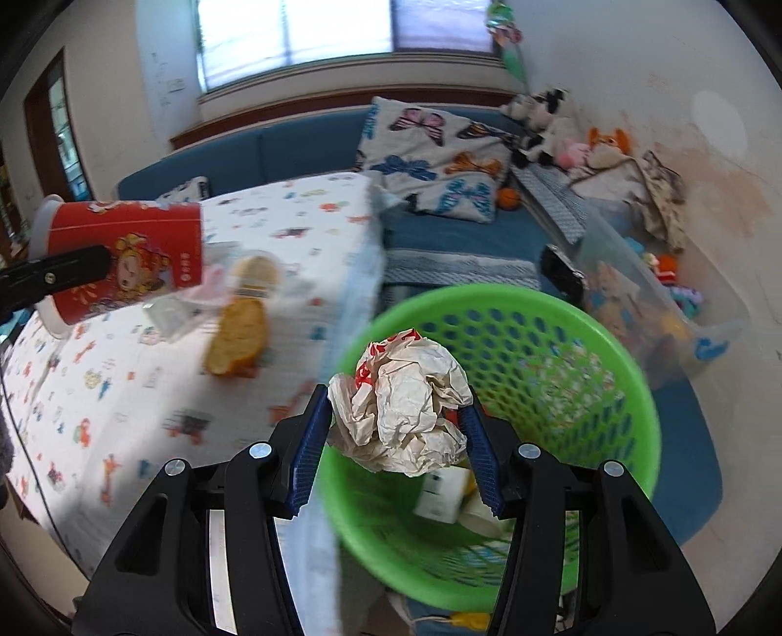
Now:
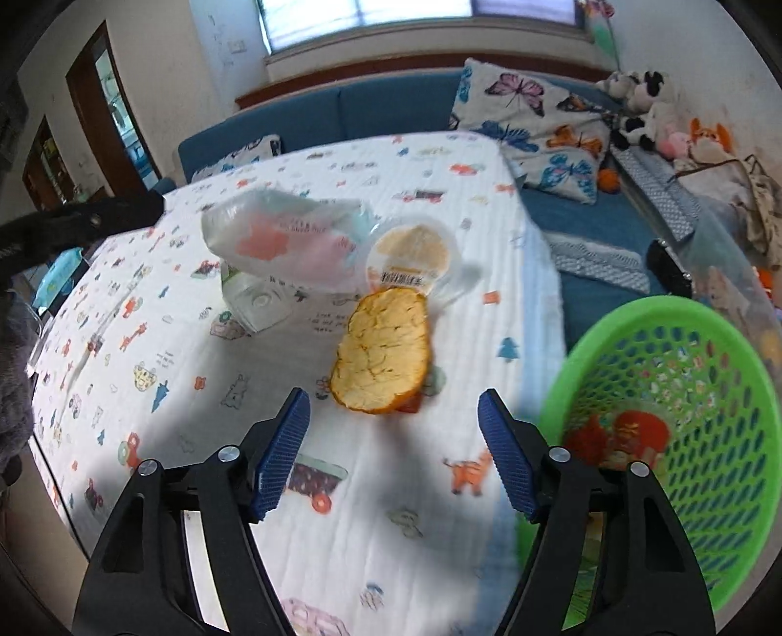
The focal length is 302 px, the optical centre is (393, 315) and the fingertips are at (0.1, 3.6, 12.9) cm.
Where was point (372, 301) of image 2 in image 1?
[232, 308]
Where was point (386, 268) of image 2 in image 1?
[240, 286]
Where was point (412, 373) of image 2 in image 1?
[252, 352]
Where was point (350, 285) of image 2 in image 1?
[221, 300]
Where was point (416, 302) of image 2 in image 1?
[256, 307]
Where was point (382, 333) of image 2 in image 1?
[238, 329]
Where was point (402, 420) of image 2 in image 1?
[244, 382]
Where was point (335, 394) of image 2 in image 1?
[207, 368]
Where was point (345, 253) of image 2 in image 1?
[221, 279]
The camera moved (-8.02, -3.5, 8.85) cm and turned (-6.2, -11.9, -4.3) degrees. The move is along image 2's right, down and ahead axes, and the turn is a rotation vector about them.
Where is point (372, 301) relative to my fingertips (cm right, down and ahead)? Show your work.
Match in image 1: (232, 308)
Lens distortion: too large to triangulate
Depth ~ 18.3 cm
Right of the camera = (x - centre x) * depth / focal length = (372 - 393) * 18.3 / 302 = -1.3 cm
Down from the camera = (y - centre y) * depth / focal length = (301 - 315) * 18.3 / 302 = -0.8 cm
Offset = (right, down, depth) - fingertips = (-1.3, -0.8, 18.3) - (0.1, 3.6, 12.9) = (-1.4, -4.4, 5.4) cm
Between the fingers? no
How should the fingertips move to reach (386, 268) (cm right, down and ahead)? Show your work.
Match in image 1: (240, 286)
Lens distortion: too large to triangulate
Depth ~ 18.0 cm
Right of the camera = (x - centre x) * depth / focal length = (386 - 393) * 18.0 / 302 = -0.4 cm
Down from the camera = (y - centre y) * depth / focal length = (268 - 315) * 18.0 / 302 = -2.8 cm
Offset = (right, down, depth) - fingertips = (-0.4, -2.8, 18.0) - (0.1, 3.6, 12.9) = (-0.5, -6.4, 5.1) cm
Between the fingers? no
